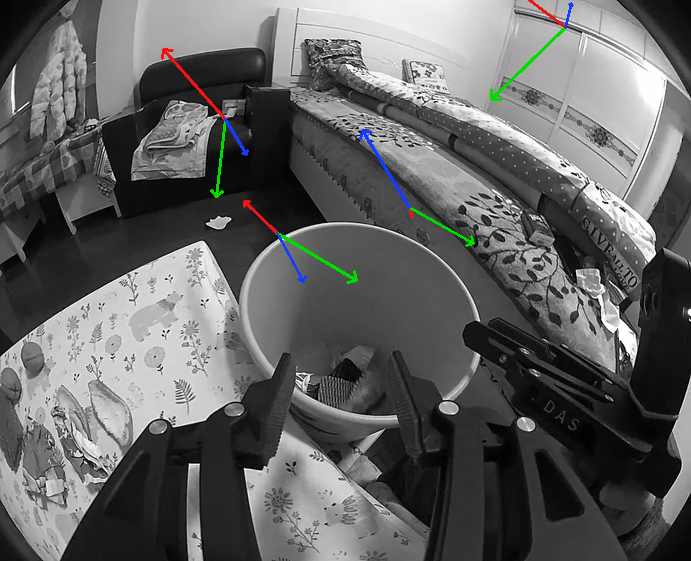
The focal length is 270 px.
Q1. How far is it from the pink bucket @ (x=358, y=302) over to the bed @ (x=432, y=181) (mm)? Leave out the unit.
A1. 324

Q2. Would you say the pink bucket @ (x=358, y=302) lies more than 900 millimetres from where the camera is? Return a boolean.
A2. False

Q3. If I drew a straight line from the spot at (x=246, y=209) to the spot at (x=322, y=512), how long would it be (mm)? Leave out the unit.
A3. 1225

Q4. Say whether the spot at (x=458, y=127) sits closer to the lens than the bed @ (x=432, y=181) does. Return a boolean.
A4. False

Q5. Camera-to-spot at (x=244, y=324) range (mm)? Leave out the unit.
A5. 188

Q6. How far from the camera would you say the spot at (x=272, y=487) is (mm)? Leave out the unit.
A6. 148

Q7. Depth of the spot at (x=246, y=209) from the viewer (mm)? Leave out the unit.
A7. 1143

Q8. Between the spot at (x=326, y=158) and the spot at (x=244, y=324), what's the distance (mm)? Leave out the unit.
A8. 841

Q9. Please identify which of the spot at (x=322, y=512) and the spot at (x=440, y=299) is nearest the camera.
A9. spot at (x=322, y=512)

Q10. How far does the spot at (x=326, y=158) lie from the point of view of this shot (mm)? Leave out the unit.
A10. 863

